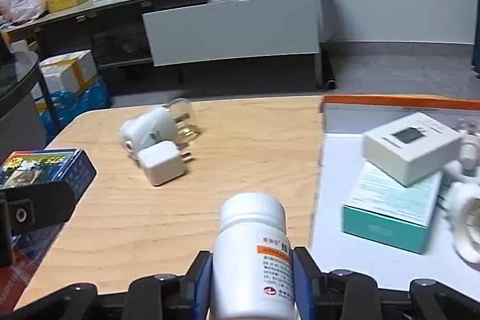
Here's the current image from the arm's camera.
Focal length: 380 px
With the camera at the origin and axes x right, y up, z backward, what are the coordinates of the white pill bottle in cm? (0.1, -2.9, -11.9)
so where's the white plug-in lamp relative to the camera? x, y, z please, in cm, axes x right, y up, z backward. (-11.0, 4.4, -40.9)
